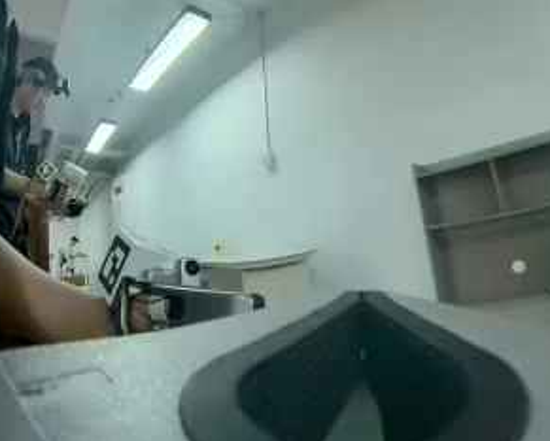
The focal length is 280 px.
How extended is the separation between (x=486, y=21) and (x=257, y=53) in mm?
1651

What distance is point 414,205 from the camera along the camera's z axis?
1147 millimetres

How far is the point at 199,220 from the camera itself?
256.2cm

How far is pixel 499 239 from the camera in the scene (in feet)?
2.892

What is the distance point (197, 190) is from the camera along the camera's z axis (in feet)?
8.488

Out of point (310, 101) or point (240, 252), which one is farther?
point (240, 252)

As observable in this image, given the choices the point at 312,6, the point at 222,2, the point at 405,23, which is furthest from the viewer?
the point at 222,2

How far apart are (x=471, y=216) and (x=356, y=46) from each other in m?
1.092

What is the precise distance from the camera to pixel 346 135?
1.397 meters

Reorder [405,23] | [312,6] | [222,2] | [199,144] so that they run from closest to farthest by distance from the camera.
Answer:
[405,23], [312,6], [222,2], [199,144]

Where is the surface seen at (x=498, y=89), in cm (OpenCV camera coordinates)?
(87.6, -49.3, 80.9)

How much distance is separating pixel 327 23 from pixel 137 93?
2.574 m

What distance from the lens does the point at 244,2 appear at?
6.053ft

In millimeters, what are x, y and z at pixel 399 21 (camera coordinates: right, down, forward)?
(592, -1003, 1104)

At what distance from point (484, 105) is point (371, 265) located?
35.68 inches

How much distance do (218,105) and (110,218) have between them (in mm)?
3409

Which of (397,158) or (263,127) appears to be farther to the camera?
(263,127)

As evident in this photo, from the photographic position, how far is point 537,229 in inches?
30.26

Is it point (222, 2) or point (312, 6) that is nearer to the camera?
point (312, 6)

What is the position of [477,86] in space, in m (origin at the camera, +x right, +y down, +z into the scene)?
(0.820, -0.532, 0.872)

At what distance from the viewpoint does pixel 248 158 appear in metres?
2.033

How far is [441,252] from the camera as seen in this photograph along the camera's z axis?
105.5cm

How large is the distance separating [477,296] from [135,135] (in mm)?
4587
